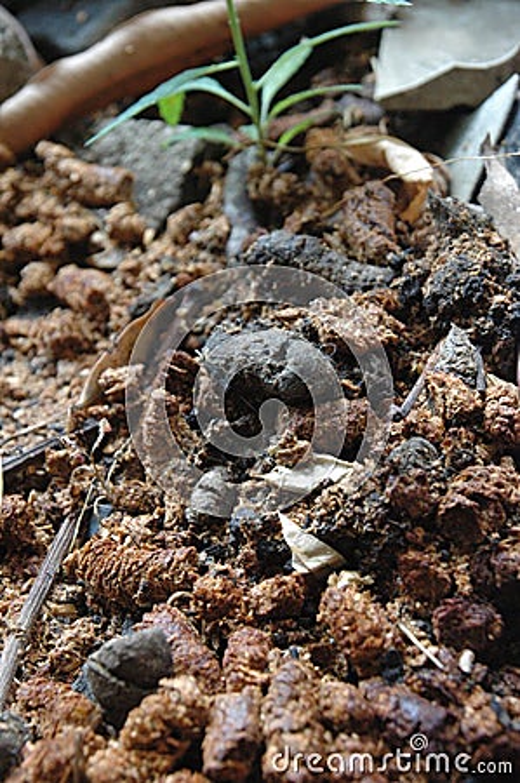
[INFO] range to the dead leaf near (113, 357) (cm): 32.7
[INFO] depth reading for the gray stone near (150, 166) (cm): 38.2
